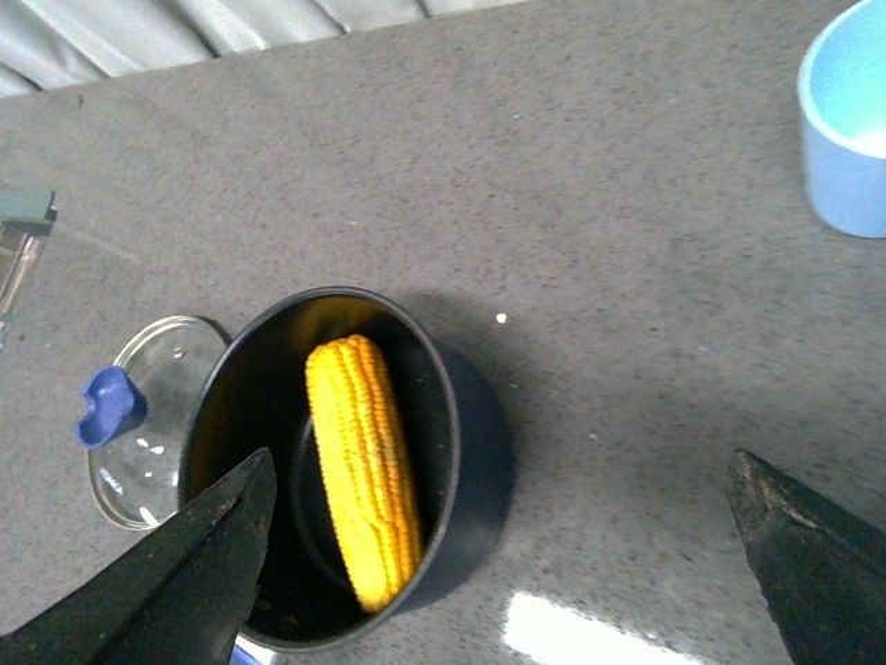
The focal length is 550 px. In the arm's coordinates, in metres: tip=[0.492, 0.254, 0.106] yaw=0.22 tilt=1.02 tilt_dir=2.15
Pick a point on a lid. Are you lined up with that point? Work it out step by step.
Lid: pixel (168, 360)
Spot straight below the gripper: (662, 531)
Gap right in the picture ≈ -0.375 m
Gap up in the picture ≈ 0.143 m
Picture right, in the arm's axes = (cos(yaw), sin(yaw)) = (cos(0.22), sin(0.22)) = (0.976, 0.218)
Picture up, in the arm's axes = (-sin(yaw), cos(yaw)) = (-0.218, 0.976)
Move = gap right × picture right + gap up × picture up = -0.375 × (0.976, 0.218) + 0.143 × (-0.218, 0.976) = (-0.397, 0.058) m
Goal = tip + move = (0.492, 0.254) + (-0.397, 0.058) = (0.095, 0.312) m
Length of the move = √((-0.397)² + 0.058²) = 0.401 m
Lined up (within 0.02 m)? 0.401 ≥ 0.02, so no
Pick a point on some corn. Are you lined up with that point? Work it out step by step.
Corn: pixel (357, 428)
Spot straight below the gripper: (662, 531)
Gap right in the picture ≈ -0.145 m
Gap up in the picture ≈ 0.054 m
Picture right, in the arm's axes = (cos(yaw), sin(yaw)) = (cos(0.22), sin(0.22)) = (0.976, 0.218)
Picture up, in the arm's axes = (-sin(yaw), cos(yaw)) = (-0.218, 0.976)
Move = gap right × picture right + gap up × picture up = -0.145 × (0.976, 0.218) + 0.054 × (-0.218, 0.976) = (-0.153, 0.021) m
Goal = tip + move = (0.492, 0.254) + (-0.153, 0.021) = (0.339, 0.275) m
Length of the move = √((-0.153)² + 0.021²) = 0.154 m
Lined up (within 0.02 m)? 0.154 ≥ 0.02, so no
